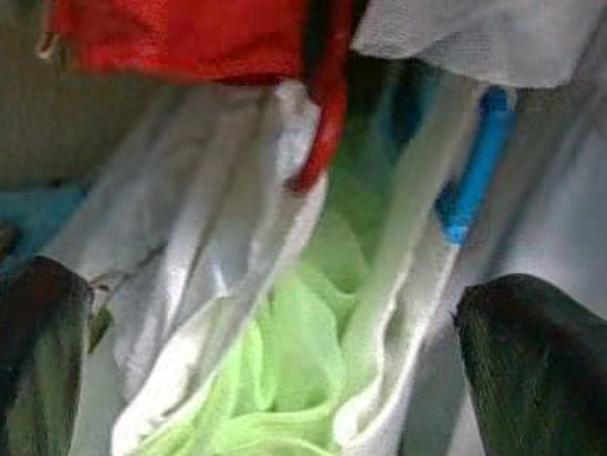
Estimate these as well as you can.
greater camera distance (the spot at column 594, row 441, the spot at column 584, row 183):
The spot at column 584, row 183
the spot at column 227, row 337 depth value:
24.9 cm
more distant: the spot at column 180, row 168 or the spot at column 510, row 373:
The spot at column 180, row 168
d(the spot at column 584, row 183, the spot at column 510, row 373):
19.7 cm
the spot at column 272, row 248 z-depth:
23.6 cm
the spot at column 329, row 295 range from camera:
26.2 cm
